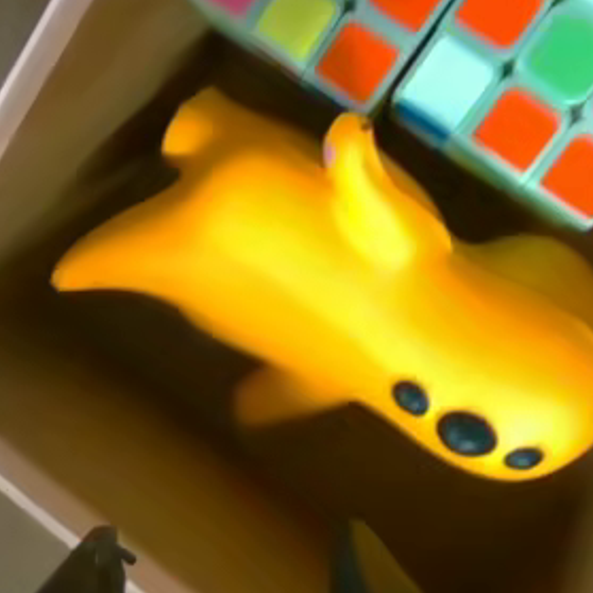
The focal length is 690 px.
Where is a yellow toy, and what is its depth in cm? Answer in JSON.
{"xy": [470, 336], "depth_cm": 16.5}
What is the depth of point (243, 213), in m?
0.172
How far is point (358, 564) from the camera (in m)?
0.078
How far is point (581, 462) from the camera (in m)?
0.218
